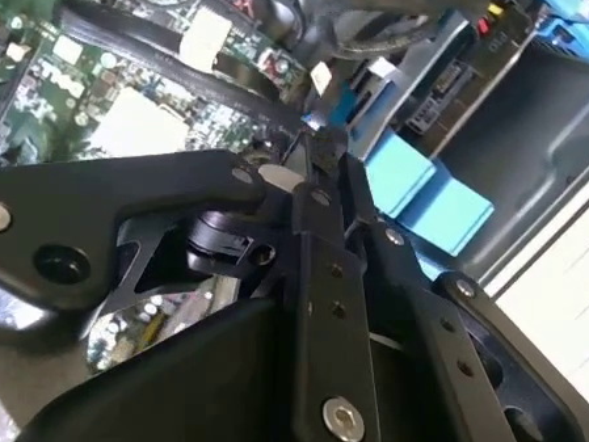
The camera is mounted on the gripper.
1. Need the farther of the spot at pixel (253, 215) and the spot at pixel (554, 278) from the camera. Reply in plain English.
When the spot at pixel (253, 215) and the spot at pixel (554, 278) are compared by camera distance, the farther is the spot at pixel (554, 278).
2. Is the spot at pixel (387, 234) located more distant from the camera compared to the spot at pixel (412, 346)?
yep
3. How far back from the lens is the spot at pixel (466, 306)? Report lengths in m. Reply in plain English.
The picture puts the spot at pixel (466, 306) at a depth of 0.109 m.
